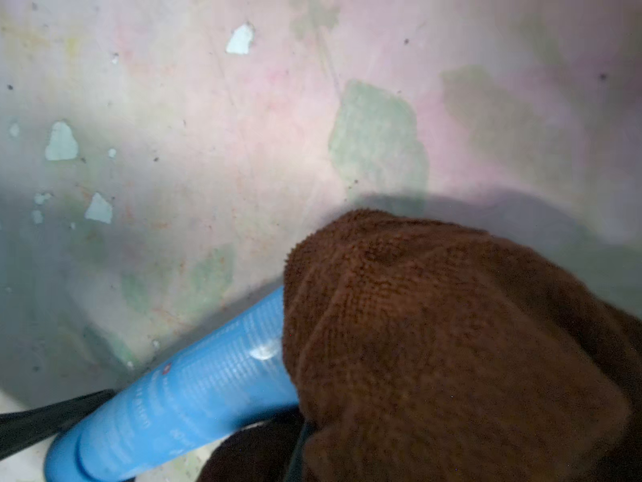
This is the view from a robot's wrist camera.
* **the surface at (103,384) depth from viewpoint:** 139 mm
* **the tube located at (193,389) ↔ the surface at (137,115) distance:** 110 mm
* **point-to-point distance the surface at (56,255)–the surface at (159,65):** 103 mm
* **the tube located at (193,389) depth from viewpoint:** 101 mm
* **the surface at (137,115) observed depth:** 122 mm
